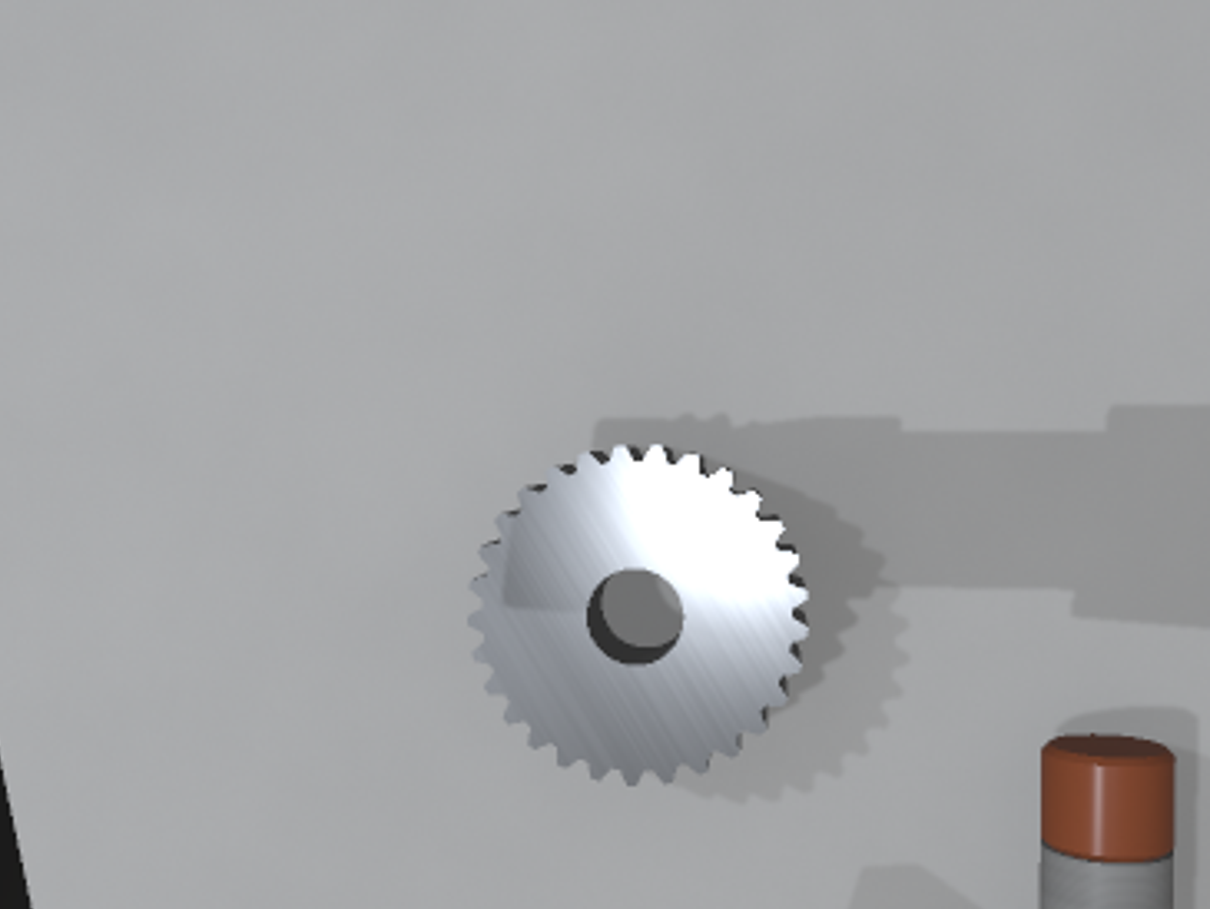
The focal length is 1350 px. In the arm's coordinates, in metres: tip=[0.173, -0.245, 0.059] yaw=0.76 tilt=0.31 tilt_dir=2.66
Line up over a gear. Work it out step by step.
Gear: at (611, 675)
Spot straight below the gripper: (684, 675)
Gap right in the image ≈ -0.010 m
Gap up in the image ≈ 0.000 m
Image right, in the arm's axes = (cos(yaw), sin(yaw)) = (cos(0.76), sin(0.76)) = (0.725, 0.689)
Image up, in the arm's axes = (-sin(yaw), cos(yaw)) = (-0.689, 0.725)
Move = gap right * image right + gap up * image up = -0.010 * (0.725, 0.689) + 0.000 * (-0.689, 0.725) = (-0.007, -0.007) m
Goal = tip + move = (0.173, -0.245) + (-0.007, -0.007) = (0.166, -0.252) m
Distance to move = sqrt((-0.007)^2 + (-0.007)^2) = 0.010 m
Already lined up (within 0.02 m)? 0.010 < 0.02, so yes
